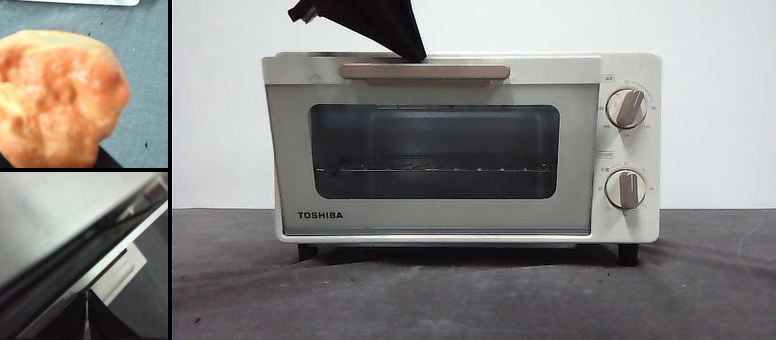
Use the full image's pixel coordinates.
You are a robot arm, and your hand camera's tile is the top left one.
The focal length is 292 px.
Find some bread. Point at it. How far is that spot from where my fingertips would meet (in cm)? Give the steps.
Where the fingertips would meet: pixel (52, 136), depth ≈ 12.3 cm
Bread: pixel (48, 102), depth ≈ 7.9 cm
Forward = object depth − fingertip depth = 7.9 − 12.3 = -4.4 cm
Right of the fingertips ≈ -0.1 cm
Down from the fingertips ≈ -2.0 cm
Distance = √(forward² + right² + down²) = √((-4.4)² + (-0.1)² + (-2.0)²) = 4.8 cm
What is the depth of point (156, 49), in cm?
35.5
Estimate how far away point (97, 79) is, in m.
0.078
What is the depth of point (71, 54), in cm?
8.3
